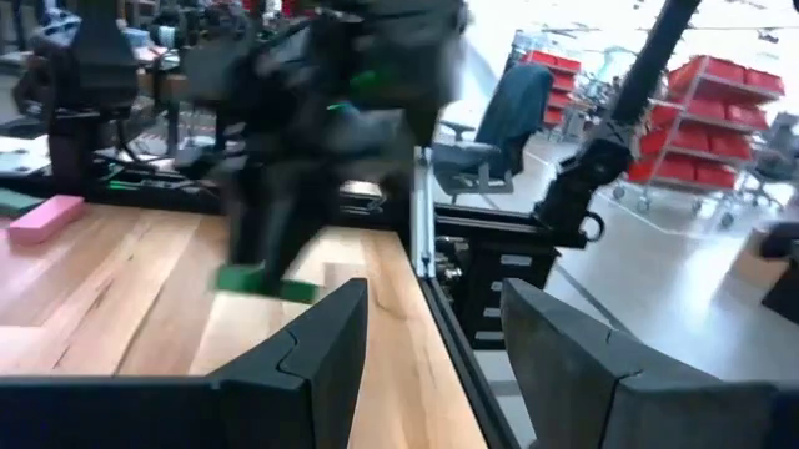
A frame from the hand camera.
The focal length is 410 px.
### In an unmirrored copy of the camera image, which side of the green block located at (237, 278) would the pink block located at (59, 211) appear on: right or left?
Left

### Suppose the frame were flipped horizontally; would the green block located at (237, 278) then be rightward of the pink block located at (59, 211)?
No

### With only the camera's flash lighting them and equally reflective surfaces, which should I tell someone will look dimmer, the pink block located at (59, 211) or the green block located at (237, 278)?
The pink block

